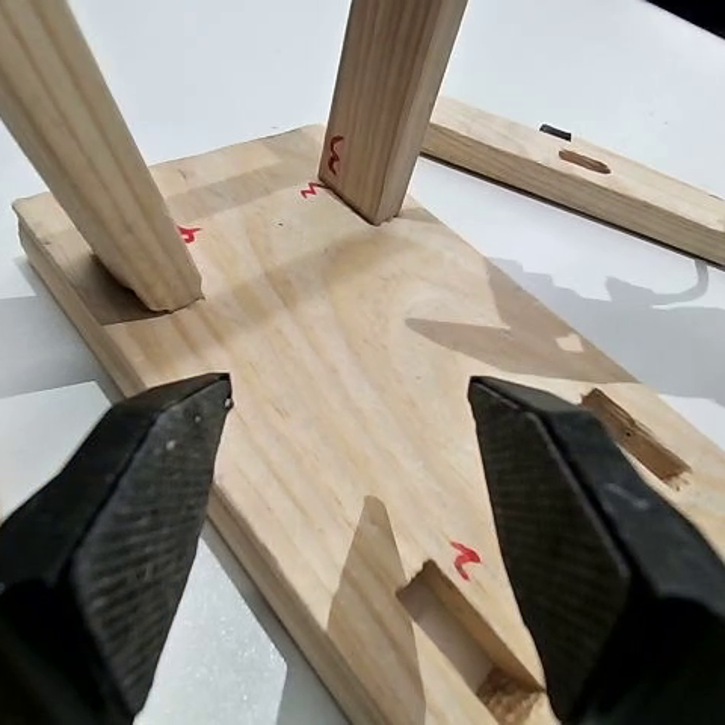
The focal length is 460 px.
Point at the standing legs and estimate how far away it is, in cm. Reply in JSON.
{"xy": [391, 89], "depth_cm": 15.6}
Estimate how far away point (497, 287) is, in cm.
17.9
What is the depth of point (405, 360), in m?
0.149
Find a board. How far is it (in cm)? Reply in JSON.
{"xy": [325, 348], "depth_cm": 14.5}
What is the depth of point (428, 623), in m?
0.108
